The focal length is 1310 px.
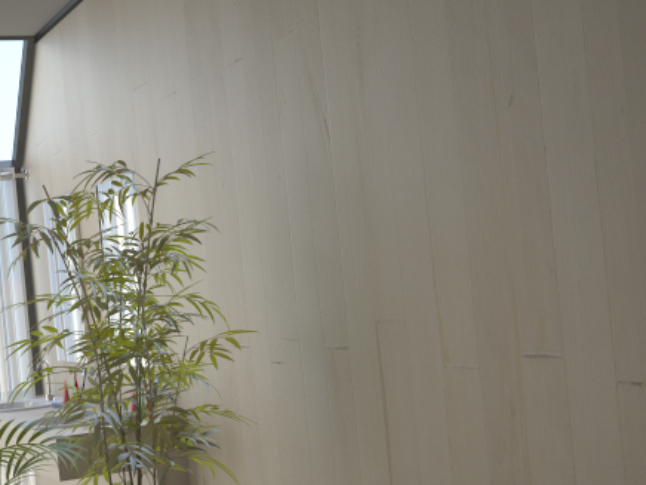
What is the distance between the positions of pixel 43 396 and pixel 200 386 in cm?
253

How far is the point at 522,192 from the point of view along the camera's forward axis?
9.89ft

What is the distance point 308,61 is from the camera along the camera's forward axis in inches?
158

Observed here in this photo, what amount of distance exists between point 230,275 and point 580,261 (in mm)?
2134

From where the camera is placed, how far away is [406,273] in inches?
140

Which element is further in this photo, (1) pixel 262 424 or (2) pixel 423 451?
(1) pixel 262 424

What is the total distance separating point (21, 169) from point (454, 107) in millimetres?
4967

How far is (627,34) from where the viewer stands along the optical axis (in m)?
2.63

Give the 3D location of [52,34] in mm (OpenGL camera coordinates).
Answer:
(-1407, 1078, -6865)

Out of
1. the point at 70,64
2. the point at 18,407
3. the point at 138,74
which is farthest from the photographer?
the point at 18,407

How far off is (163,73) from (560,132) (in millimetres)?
2714

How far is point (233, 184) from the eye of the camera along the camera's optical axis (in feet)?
15.3

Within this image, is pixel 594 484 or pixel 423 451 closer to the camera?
pixel 594 484

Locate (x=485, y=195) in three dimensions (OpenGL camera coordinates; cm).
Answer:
(39, 11, -316)

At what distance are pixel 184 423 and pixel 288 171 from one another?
89 cm

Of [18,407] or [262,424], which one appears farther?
[18,407]

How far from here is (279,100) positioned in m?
4.24

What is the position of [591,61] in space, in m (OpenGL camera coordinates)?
(0.56, 0.38, -2.75)

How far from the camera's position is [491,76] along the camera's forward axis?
10.2 ft

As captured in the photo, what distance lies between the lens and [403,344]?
3591mm

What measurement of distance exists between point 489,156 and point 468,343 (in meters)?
0.48

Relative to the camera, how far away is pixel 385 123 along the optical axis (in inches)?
141

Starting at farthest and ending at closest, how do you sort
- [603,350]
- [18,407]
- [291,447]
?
[18,407]
[291,447]
[603,350]
